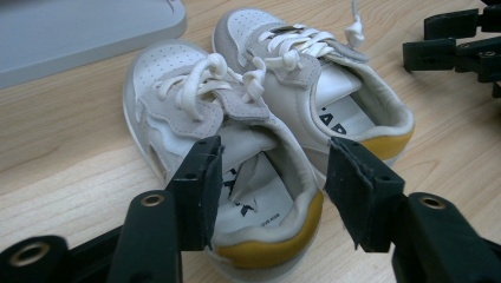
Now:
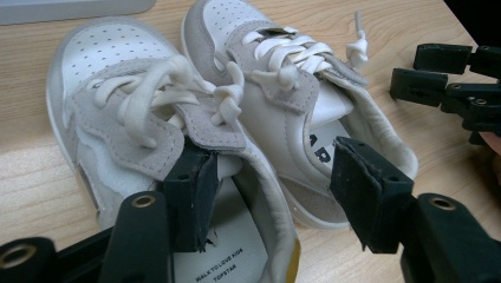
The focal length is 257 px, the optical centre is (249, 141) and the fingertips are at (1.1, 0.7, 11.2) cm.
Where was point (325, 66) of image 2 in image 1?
[328, 50]
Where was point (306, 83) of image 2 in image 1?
[309, 63]
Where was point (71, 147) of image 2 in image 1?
[143, 136]
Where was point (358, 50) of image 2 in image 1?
[354, 31]
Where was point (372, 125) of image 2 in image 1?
[379, 96]
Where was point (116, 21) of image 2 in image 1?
[168, 43]
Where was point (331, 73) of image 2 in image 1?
[333, 55]
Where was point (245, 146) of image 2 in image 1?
[269, 116]
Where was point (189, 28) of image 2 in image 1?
[218, 38]
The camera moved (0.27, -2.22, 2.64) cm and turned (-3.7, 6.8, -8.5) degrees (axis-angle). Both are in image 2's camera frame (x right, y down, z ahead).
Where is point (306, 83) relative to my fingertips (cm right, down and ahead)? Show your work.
In image 1: (309, 63)
Lens distortion: small
With the camera's turn undone = (309, 63) rotated by (3.7, -6.8, 8.5) degrees = (291, 54)
Disparity in y = 54 - 83 = -29 px
Pixels from centre = 54 - 141 = -87 px
Depth = (focal length · move down - pixels from centre · move ahead) / disparity = (257 · (-2.22) - (-87) · 2.64) / (-29) = (-570.54 - (-229.68)) / (-29) = -340.86 / (-29) = 11.8 cm
Right of the camera = (x - centre x) · depth / focal length = (306 - 249) · 11.8 / 257 = 2.6 cm
Down from the camera = (y - centre y) · depth / focal length = (83 - 141) · 11.8 / 257 = -2.7 cm
From the fingertips = (right, down, depth) - fingertips = (2.6, -2.7, 11.8) - (1.1, 0.7, 11.2) = (1.5, -3.4, 0.6) cm
If I closed now, would that point be between the fingertips? no
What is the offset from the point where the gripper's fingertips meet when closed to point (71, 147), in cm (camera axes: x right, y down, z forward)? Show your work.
In image 1: (143, 136)
Lens distortion: small
With the camera's turn undone = (143, 136) rotated by (3.7, -6.8, 8.5) degrees = (108, 100)
Disparity in y = 100 - 147 = -47 px
Pixels from centre = 100 - 141 = -41 px
Depth = (focal length · move down - pixels from centre · move ahead) / disparity = (257 · (-2.22) - (-41) · 2.64) / (-47) = (-570.54 - (-108.24)) / (-47) = -462.3 / (-47) = 9.8 cm
Right of the camera = (x - centre x) · depth / focal length = (71 - 249) · 9.8 / 257 = -6.8 cm
Down from the camera = (y - centre y) · depth / focal length = (147 - 141) · 9.8 / 257 = 0.2 cm
From the fingertips = (right, down, depth) - fingertips = (-6.8, 0.2, 9.8) - (1.1, 0.7, 11.2) = (-7.9, -0.5, -1.4) cm
If I closed now, would that point be between the fingertips? no
